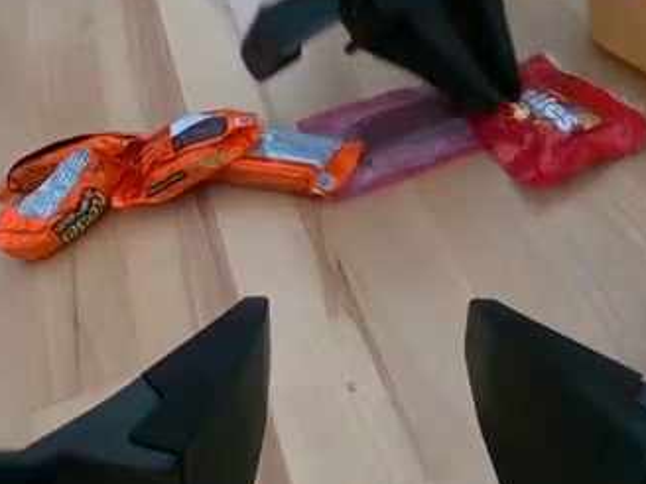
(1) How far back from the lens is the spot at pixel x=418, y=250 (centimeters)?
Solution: 28.5cm
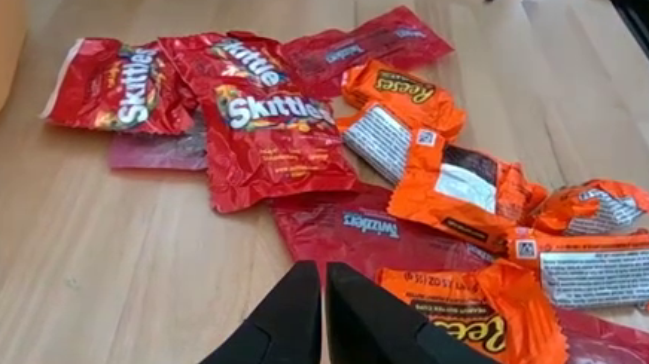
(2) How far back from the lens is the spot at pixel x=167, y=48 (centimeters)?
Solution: 26.3cm
